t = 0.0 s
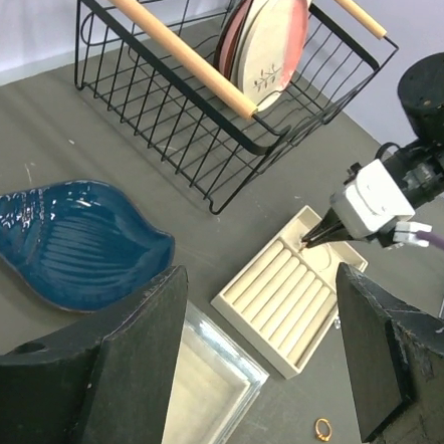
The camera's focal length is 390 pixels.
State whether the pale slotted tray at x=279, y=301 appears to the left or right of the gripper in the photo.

right

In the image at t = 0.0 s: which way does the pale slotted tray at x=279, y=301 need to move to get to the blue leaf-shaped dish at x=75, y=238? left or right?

left

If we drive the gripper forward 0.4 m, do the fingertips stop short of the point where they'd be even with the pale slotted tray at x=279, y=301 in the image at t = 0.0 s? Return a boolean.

false

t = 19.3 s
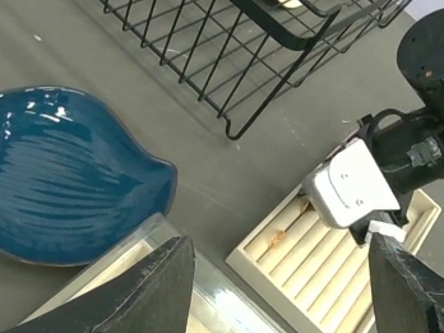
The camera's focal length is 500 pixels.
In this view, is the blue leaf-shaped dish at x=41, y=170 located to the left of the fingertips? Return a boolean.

true

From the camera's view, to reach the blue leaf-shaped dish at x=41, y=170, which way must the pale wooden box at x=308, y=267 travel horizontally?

left

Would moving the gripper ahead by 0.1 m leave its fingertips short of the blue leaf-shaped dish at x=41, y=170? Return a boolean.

true

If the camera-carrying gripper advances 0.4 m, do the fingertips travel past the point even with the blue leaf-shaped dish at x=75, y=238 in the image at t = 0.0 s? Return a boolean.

true

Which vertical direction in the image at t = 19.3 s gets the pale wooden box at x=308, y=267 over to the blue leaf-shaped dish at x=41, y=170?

up

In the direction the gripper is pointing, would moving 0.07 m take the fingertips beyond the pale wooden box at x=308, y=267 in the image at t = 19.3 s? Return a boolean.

false

